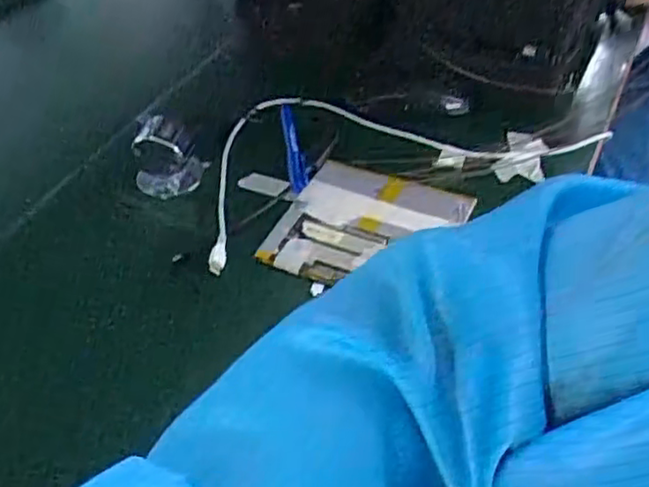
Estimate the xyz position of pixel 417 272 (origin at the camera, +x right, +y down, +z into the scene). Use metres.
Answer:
(0.038, 0.012, 0.283)

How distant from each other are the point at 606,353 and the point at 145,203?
0.396 m

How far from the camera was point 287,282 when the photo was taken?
491 mm

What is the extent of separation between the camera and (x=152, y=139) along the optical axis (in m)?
0.544

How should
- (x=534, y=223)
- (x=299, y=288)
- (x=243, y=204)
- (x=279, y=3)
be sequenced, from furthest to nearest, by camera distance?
1. (x=279, y=3)
2. (x=243, y=204)
3. (x=299, y=288)
4. (x=534, y=223)

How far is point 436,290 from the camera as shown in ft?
0.909

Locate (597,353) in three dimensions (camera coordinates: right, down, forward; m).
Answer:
(0.102, 0.041, 0.259)

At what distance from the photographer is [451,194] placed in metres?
0.542

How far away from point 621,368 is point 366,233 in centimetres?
27.4

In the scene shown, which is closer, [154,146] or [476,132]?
[154,146]

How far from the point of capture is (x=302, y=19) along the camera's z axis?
0.717 meters

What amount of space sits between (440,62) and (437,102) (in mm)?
34

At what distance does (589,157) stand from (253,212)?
286 mm

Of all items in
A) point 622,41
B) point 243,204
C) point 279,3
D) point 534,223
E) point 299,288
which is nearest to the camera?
point 534,223

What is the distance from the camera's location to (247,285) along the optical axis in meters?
0.491

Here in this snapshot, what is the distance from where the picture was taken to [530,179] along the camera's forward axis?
1.874ft

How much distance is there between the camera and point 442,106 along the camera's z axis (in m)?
0.605

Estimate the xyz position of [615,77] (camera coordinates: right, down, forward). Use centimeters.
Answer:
(26.4, -15.1, 63.0)

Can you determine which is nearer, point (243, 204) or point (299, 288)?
point (299, 288)

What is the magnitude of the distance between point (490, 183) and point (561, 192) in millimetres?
279

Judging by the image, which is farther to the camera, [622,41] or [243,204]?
[622,41]

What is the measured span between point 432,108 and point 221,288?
0.249m

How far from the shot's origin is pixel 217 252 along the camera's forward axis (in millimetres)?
501
